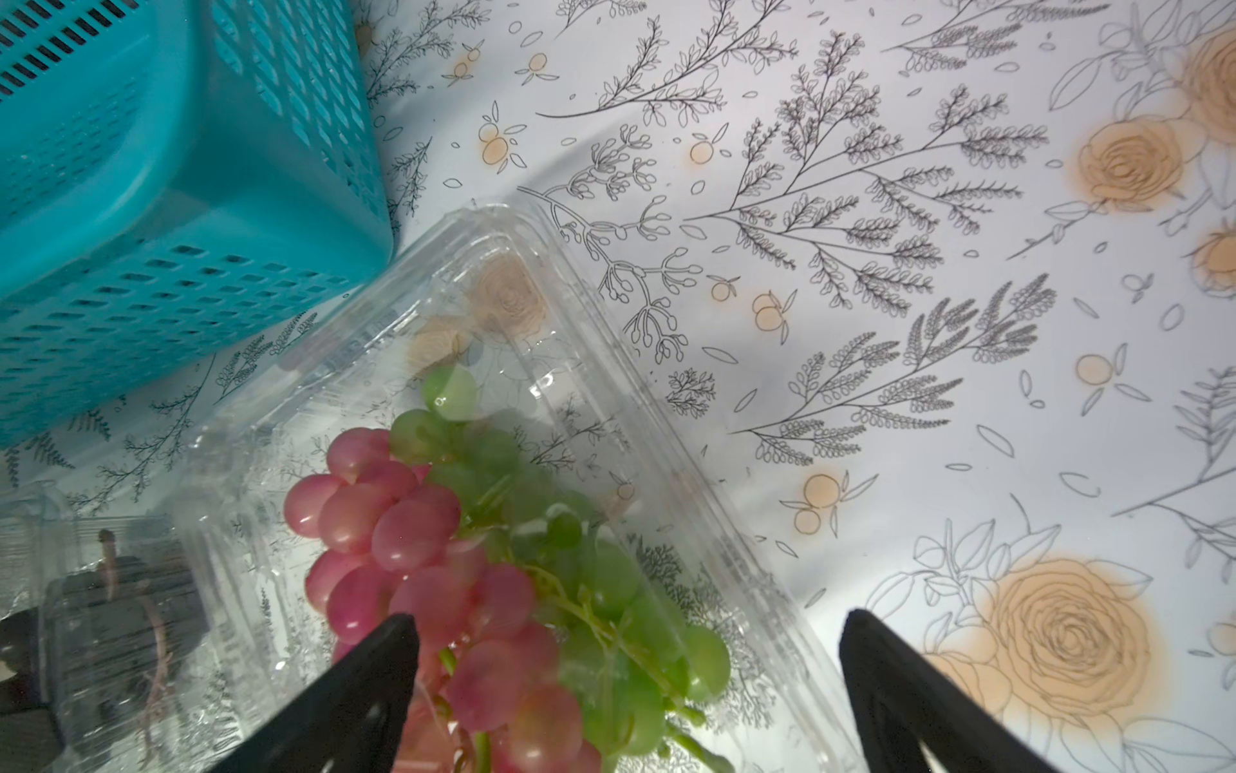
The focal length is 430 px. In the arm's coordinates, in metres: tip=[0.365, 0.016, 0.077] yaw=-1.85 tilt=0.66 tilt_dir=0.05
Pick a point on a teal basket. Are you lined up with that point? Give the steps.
Teal basket: pixel (195, 197)
Spot straight below the gripper: (670, 567)
Gap right in the image: about -0.117 m
Gap up in the image: about 0.101 m
Image right, in the arm's axes = (cos(yaw), sin(yaw)) = (cos(-1.85), sin(-1.85)) = (-0.276, -0.961)
Image up, in the arm's axes = (-sin(yaw), cos(yaw)) = (0.961, -0.276)
Move = gap right * image right + gap up * image up = -0.117 * (-0.276, -0.961) + 0.101 * (0.961, -0.276) = (0.129, 0.085) m
Goal = tip + move = (0.365, 0.016) + (0.129, 0.085) = (0.494, 0.101) m
Distance to move = sqrt(0.129^2 + 0.085^2) = 0.154 m
Lined up (within 0.02 m)? 0.154 >= 0.02, so no
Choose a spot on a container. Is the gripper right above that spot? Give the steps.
Container: pixel (483, 304)
Spot straight below the gripper: (670, 567)
Gap right in the image: about -0.081 m
Gap up in the image: about 0.098 m
Image right, in the arm's axes = (cos(yaw), sin(yaw)) = (cos(-1.85), sin(-1.85)) = (-0.276, -0.961)
Image up, in the arm's axes = (-sin(yaw), cos(yaw)) = (0.961, -0.276)
Move = gap right * image right + gap up * image up = -0.081 * (-0.276, -0.961) + 0.098 * (0.961, -0.276) = (0.117, 0.051) m
Goal = tip + move = (0.365, 0.016) + (0.117, 0.051) = (0.482, 0.067) m
Distance to move = sqrt(0.117^2 + 0.051^2) = 0.128 m
Lined up (within 0.02 m)? 0.128 >= 0.02, so no
